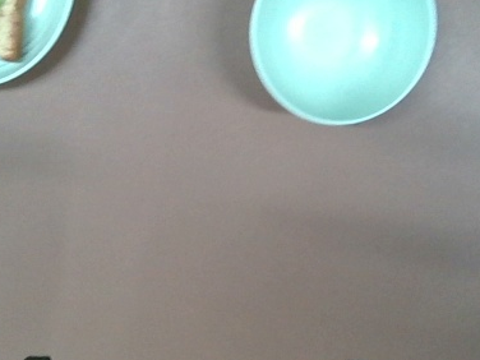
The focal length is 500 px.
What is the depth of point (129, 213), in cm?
46.0
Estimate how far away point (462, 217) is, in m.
0.459
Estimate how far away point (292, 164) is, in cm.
44.6
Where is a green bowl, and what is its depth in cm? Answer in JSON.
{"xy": [344, 13], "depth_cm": 40.1}
